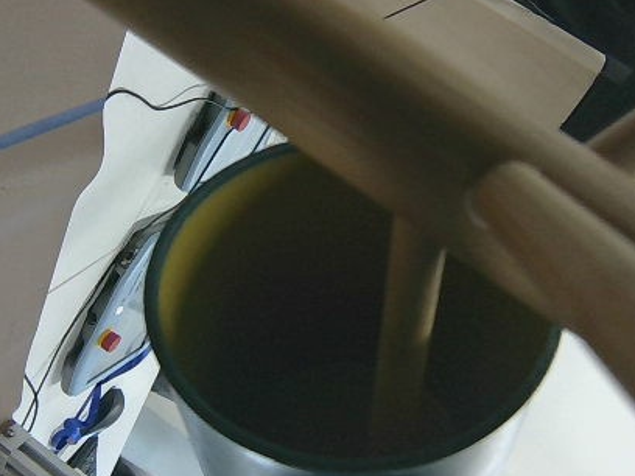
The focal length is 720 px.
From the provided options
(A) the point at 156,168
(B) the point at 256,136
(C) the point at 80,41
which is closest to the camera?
(C) the point at 80,41

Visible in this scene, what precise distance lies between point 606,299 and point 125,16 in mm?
87

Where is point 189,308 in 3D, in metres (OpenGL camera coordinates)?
(-0.029, -0.016, -0.165)

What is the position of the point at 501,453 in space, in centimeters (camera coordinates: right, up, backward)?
(3.4, -4.0, -13.6)

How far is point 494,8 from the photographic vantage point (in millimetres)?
934

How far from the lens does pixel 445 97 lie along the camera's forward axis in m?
0.104

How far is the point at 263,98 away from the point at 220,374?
0.315 feet

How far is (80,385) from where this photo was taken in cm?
107.3

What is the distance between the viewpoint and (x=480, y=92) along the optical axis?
0.106 meters

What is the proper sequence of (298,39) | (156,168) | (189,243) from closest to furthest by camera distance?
(298,39) → (189,243) → (156,168)

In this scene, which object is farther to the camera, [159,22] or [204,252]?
[204,252]

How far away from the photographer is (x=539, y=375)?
13.1cm

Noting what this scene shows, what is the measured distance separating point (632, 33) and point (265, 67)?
128.5 centimetres

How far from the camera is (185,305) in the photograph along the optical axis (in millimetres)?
163

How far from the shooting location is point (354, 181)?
117 mm

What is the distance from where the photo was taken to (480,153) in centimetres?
10.3

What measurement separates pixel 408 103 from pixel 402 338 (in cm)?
4.8

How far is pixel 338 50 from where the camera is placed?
0.106 metres

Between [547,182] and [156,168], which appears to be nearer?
[547,182]

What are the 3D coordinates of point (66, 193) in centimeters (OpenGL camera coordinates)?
(-18.0, 3.2, -51.9)

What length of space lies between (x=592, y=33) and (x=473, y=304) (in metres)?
1.210

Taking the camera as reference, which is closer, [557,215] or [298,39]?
[557,215]
